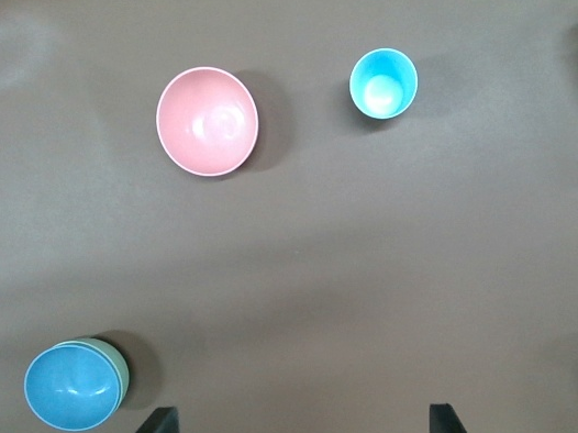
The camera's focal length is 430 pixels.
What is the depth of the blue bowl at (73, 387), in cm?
64.0
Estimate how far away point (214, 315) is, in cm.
65.2
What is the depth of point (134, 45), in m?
0.586
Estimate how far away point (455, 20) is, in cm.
53.6
